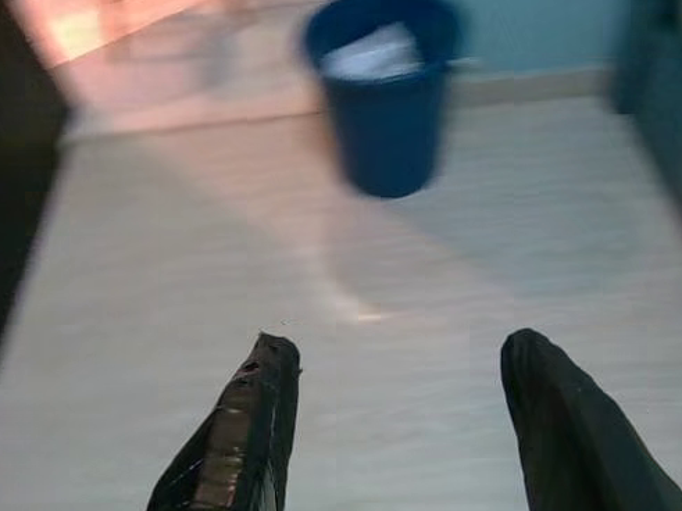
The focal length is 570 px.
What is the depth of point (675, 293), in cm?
91.6
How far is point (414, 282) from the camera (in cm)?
98.3
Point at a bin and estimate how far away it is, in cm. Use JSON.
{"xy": [384, 86], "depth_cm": 87.7}
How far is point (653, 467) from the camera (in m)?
0.069
